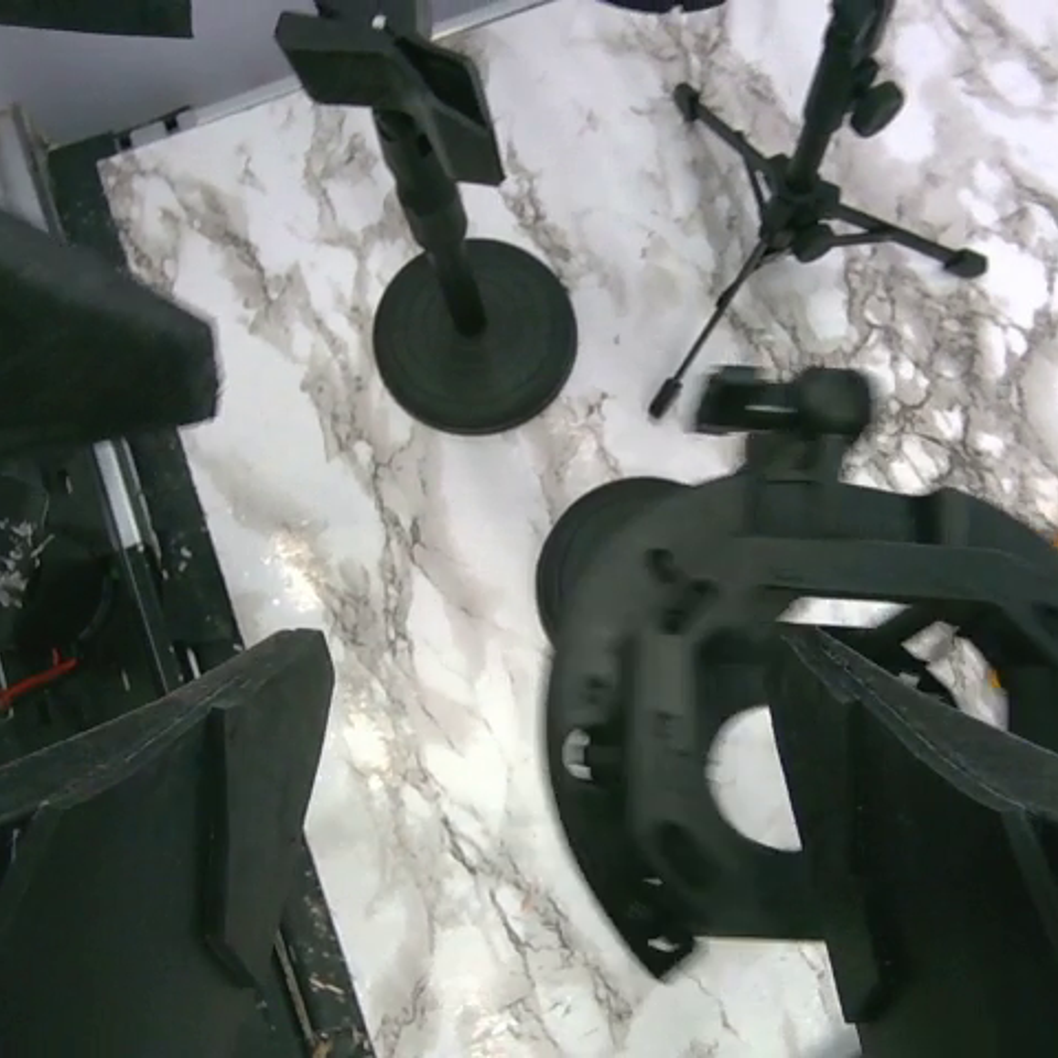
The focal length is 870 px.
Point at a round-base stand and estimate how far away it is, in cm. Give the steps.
Position in the image: (468, 384)
Edge pixels: (373, 337), (576, 337)
Size in the image = 576 - 373 = 203 px
True size ~ 10.9 cm
Distance from the camera = focal length * true size / size in the image = 870 * 10.9 / 203 = 46.7 cm
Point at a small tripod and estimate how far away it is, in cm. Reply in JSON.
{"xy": [801, 208], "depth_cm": 41.1}
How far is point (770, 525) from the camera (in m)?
0.15
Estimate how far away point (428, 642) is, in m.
0.44
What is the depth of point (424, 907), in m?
0.41
